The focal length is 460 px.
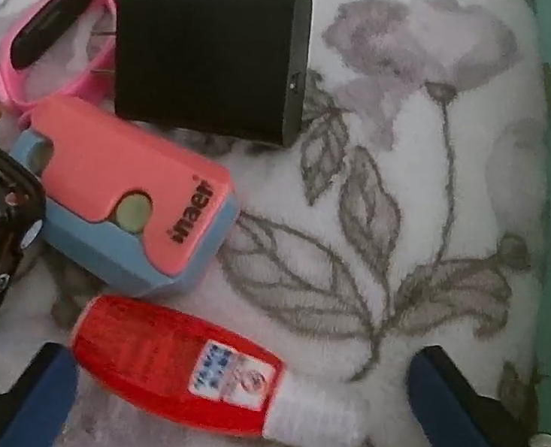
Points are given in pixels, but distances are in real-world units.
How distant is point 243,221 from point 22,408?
0.265ft

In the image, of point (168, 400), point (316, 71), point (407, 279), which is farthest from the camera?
point (316, 71)

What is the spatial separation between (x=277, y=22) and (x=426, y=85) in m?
0.063

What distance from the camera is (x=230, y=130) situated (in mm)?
121

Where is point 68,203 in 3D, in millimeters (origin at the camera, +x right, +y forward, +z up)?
(-58, 120, 5)

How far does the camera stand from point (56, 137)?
0.126 metres

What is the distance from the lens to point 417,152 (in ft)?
0.454

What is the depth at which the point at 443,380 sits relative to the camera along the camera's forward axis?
95 millimetres

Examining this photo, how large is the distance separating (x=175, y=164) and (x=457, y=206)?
8.3 cm

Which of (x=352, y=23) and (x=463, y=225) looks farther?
(x=352, y=23)

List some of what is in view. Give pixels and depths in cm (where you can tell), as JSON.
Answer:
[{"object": "red glue bottle", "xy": [201, 378], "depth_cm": 10.8}, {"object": "pink band", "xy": [54, 40]}, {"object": "black charger", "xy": [212, 77], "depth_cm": 11.5}]

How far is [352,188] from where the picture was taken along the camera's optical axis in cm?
13.6

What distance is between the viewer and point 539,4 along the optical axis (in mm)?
144

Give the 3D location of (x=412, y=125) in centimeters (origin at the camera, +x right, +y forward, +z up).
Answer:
(4.4, 14.1, 3.1)

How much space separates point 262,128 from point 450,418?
84mm

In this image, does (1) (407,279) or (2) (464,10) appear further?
(2) (464,10)

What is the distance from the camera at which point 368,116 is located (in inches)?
5.62

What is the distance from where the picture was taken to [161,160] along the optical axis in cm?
12.0
